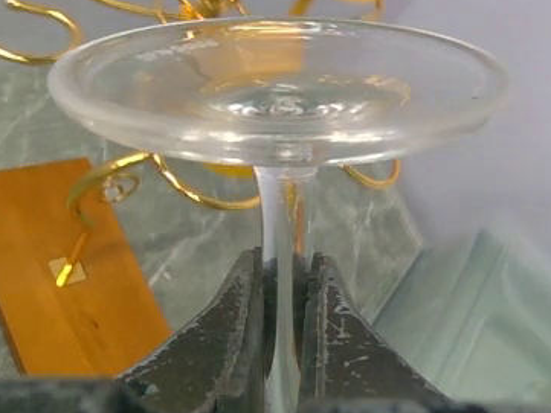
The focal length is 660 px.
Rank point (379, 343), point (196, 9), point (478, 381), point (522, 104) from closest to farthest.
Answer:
point (379, 343) → point (196, 9) → point (478, 381) → point (522, 104)

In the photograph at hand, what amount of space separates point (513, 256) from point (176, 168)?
35.4cm

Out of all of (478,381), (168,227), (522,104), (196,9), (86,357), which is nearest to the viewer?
(196,9)

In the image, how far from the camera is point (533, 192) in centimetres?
75.1

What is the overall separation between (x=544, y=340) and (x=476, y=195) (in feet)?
1.10

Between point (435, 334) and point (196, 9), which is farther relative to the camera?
point (435, 334)

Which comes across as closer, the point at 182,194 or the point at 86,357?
the point at 86,357

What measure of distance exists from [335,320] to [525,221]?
28.43 inches

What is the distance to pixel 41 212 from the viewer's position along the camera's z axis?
1.911 ft

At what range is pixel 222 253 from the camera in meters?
0.68

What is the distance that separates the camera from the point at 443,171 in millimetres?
852

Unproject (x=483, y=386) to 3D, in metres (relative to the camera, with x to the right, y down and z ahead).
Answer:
(0.145, 0.125, 0.452)

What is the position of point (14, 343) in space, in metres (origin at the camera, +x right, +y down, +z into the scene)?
(-0.196, 0.103, 0.515)

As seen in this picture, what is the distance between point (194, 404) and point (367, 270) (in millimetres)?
703

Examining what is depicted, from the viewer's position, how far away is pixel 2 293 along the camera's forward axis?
1.738 feet

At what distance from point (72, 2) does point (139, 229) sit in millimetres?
228

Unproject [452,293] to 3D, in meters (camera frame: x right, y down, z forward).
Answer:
(0.138, 0.067, 0.505)

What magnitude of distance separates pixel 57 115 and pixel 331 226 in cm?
32.2

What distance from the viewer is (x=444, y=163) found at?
850 mm

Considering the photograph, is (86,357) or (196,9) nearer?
(196,9)

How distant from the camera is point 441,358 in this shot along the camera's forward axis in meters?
0.45

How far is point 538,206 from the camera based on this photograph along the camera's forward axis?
0.75m

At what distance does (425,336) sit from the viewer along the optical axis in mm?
464
